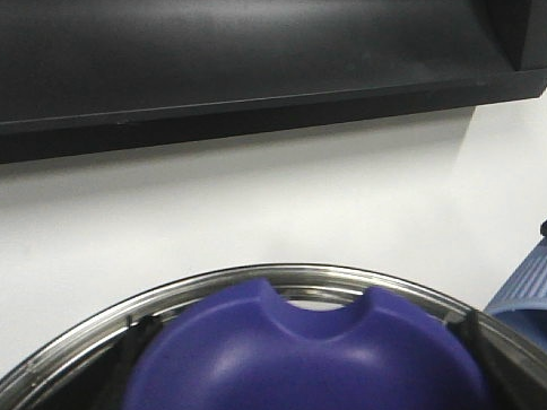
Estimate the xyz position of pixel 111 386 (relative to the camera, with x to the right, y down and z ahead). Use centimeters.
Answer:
(-2.3, 2.6, 8.1)

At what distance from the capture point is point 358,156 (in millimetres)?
436

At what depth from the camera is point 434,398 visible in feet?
0.28

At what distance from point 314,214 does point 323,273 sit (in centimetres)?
27.4

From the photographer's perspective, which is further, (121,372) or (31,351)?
(31,351)

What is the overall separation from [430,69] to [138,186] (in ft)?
0.68

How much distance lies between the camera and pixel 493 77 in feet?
1.23

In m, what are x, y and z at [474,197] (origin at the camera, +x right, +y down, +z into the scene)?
(0.184, -0.007, 0.501)

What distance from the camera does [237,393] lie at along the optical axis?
0.289ft

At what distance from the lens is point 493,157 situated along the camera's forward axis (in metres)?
0.49

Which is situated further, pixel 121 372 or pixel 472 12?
pixel 472 12

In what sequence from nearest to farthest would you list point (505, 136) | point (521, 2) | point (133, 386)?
point (133, 386) → point (521, 2) → point (505, 136)

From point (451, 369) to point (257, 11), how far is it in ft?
0.94

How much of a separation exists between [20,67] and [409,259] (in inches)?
13.57

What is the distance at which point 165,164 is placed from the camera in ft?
1.23

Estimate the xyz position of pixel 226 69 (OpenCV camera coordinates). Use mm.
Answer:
(-26, -77, 319)

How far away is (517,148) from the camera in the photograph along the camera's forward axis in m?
0.50

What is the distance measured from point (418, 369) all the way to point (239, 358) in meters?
0.03

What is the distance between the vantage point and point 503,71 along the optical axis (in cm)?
38.3

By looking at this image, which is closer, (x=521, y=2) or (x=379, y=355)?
(x=379, y=355)

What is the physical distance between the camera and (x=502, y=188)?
512mm

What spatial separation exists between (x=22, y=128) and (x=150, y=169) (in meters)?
0.11

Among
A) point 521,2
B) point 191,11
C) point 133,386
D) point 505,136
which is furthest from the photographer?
point 505,136
